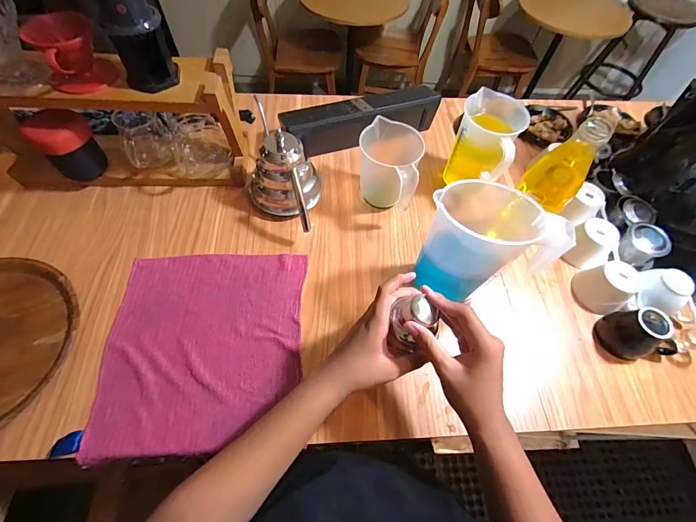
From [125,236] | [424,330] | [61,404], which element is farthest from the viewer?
[125,236]

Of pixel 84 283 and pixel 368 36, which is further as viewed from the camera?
pixel 368 36

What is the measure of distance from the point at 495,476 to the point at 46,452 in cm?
57.3

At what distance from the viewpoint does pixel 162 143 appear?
0.669 m

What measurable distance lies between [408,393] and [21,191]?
82.8 centimetres

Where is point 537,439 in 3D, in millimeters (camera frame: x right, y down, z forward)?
(619, 583, 1082)

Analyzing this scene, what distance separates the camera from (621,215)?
2.158ft

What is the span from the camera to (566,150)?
48.7 centimetres

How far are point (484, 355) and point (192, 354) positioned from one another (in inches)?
16.77

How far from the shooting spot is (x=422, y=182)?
0.730 metres

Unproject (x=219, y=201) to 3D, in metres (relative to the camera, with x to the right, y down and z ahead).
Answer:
(-0.261, -0.121, 0.672)

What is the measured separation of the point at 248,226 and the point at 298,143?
18.6 cm

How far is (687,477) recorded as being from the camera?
129.5 cm

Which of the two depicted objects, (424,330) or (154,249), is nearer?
(424,330)

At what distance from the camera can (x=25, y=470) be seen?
68.2 centimetres

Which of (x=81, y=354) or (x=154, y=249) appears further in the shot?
(x=154, y=249)

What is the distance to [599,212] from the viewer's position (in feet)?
2.246

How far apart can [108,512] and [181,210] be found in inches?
30.44

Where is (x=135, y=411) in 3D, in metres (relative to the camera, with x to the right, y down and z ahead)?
(-0.301, 0.214, 0.471)

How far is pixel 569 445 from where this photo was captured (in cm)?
109.4

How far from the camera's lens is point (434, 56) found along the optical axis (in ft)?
7.509

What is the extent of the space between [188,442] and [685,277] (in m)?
0.824

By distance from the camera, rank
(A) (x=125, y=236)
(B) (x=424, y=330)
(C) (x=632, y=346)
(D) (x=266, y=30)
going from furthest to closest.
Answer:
(D) (x=266, y=30), (A) (x=125, y=236), (C) (x=632, y=346), (B) (x=424, y=330)
